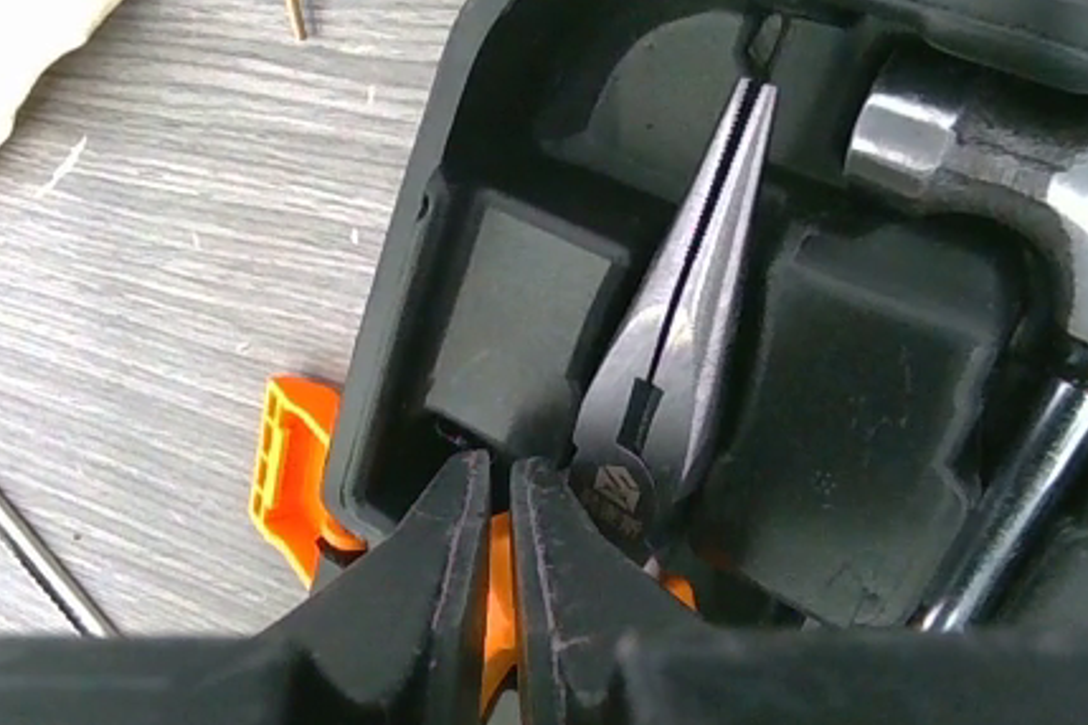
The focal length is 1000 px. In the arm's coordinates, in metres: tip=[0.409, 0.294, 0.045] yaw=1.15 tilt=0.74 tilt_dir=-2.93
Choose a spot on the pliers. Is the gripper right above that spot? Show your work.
Pliers: pixel (647, 417)
Where the gripper would land: (520, 462)
Offset right in the image ≈ 0.021 m
Offset up in the image ≈ 0.012 m
Image right, in the arm's axes = (cos(yaw), sin(yaw)) = (cos(1.15), sin(1.15)) = (0.408, 0.913)
Image up, in the arm's axes = (-sin(yaw), cos(yaw)) = (-0.913, 0.408)
Move = offset right * image right + offset up * image up = 0.021 * (0.408, 0.913) + 0.012 * (-0.913, 0.408) = (-0.002, 0.024) m
New position = tip + move = (0.409, 0.294) + (-0.002, 0.024) = (0.407, 0.318) m
Length of the move = sqrt((-0.002)^2 + 0.024^2) = 0.024 m
Lined up (within 0.02 m)? 0.024 >= 0.02, so no
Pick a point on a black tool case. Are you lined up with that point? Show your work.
Black tool case: pixel (896, 348)
Where the gripper would land: (520, 462)
Offset right in the image ≈ 0.053 m
Offset up in the image ≈ 0.025 m
Image right, in the arm's axes = (cos(yaw), sin(yaw)) = (cos(1.15), sin(1.15)) = (0.408, 0.913)
Image up, in the arm's axes = (-sin(yaw), cos(yaw)) = (-0.913, 0.408)
Move = offset right * image right + offset up * image up = 0.053 * (0.408, 0.913) + 0.025 * (-0.913, 0.408) = (-0.001, 0.059) m
New position = tip + move = (0.409, 0.294) + (-0.001, 0.059) = (0.408, 0.353) m
Length of the move = sqrt((-0.001)^2 + 0.059^2) = 0.059 m
Lined up (within 0.02 m)? 0.059 >= 0.02, so no
